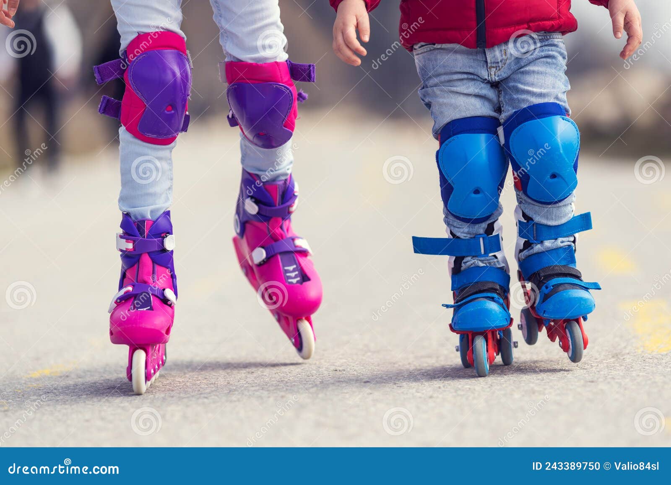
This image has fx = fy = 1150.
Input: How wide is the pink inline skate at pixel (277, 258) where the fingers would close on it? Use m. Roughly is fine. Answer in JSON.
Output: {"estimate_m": 0.1}
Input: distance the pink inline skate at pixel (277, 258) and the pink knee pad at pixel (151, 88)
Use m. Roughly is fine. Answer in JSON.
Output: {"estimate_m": 0.3}
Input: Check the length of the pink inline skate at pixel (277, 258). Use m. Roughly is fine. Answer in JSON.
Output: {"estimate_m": 0.3}
